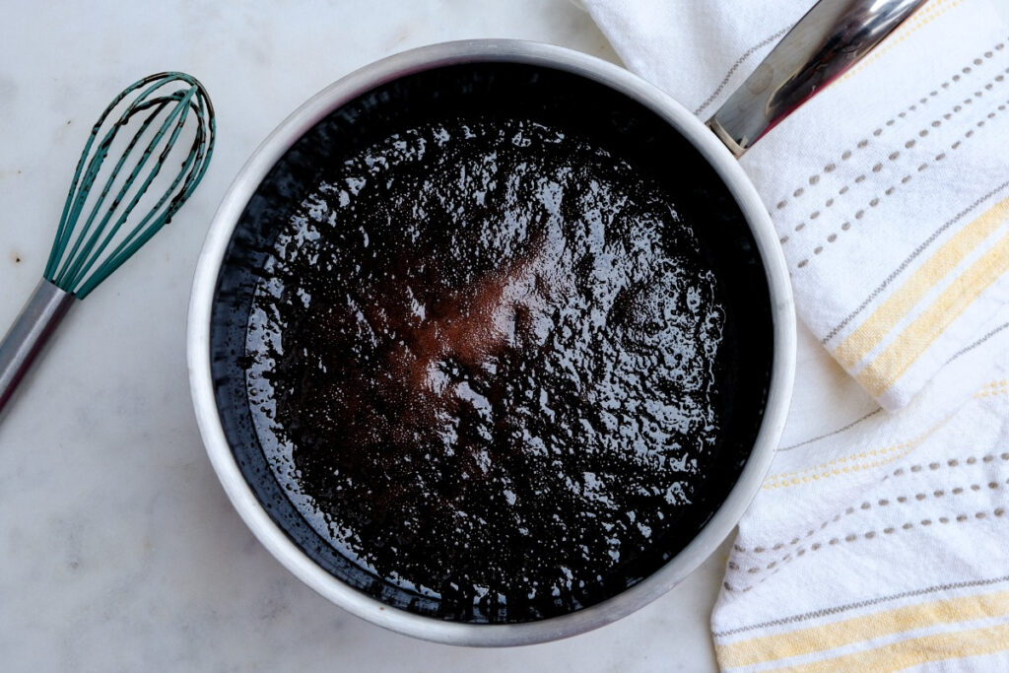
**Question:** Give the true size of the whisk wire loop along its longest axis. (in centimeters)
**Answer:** 9.6 cm

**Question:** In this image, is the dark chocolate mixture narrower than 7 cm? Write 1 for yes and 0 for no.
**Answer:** 0

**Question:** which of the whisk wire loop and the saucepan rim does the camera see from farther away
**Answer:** the whisk wire loop

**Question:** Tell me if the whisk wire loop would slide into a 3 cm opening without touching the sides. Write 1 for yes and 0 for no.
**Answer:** 0

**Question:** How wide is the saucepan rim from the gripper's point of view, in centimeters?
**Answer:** 19.3 cm

